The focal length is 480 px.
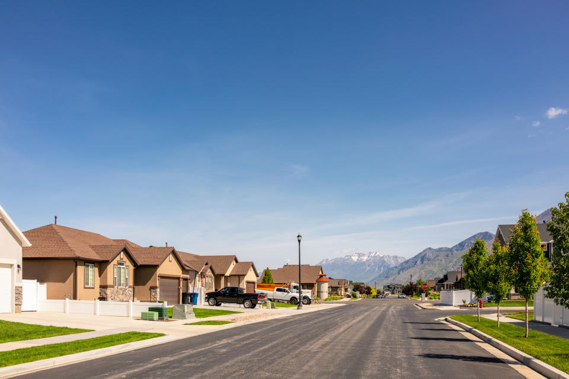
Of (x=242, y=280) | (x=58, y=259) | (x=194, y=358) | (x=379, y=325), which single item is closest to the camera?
(x=194, y=358)

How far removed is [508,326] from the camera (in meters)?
25.1

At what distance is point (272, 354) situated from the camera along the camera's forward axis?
50.2 feet

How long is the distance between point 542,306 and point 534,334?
25.7 ft

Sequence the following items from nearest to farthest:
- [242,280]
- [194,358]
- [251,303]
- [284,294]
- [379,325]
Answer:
[194,358]
[379,325]
[251,303]
[284,294]
[242,280]

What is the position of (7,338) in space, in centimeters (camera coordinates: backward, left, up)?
(-1850, 1073, -577)

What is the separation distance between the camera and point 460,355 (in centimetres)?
1534

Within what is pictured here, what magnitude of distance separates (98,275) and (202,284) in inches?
974

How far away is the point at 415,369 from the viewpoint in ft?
41.4

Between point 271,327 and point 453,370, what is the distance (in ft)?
47.0

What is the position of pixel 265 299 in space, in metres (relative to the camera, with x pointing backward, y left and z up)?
(-50.75, 2.05, -11.68)

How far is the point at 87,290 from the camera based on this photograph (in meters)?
37.8

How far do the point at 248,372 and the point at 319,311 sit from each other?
114 feet

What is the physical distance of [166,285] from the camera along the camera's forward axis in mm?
48750

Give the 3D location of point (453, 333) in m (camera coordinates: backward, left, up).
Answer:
(-23.00, -8.14, -6.92)

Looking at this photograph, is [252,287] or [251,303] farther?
[252,287]

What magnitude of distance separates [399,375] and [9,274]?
26.8 meters

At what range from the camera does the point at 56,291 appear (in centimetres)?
3612

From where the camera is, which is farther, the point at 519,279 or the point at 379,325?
the point at 379,325

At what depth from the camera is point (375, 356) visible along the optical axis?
48.3 feet

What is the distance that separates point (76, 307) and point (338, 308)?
102ft

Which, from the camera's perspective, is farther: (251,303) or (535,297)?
(251,303)

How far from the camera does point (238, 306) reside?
47.8 metres
